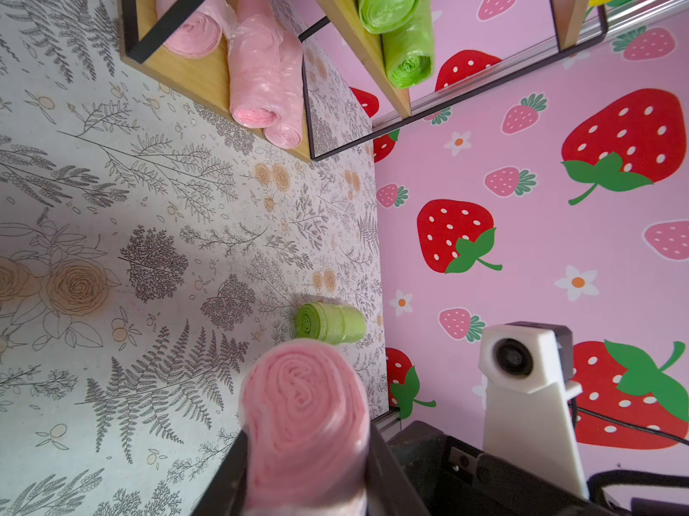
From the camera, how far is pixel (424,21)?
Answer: 11.9 in
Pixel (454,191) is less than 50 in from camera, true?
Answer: yep
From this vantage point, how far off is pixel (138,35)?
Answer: 9.6 in
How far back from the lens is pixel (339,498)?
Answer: 2.8 in
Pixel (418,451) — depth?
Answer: 6.3 in
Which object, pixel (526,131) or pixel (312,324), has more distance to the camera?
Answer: pixel (526,131)
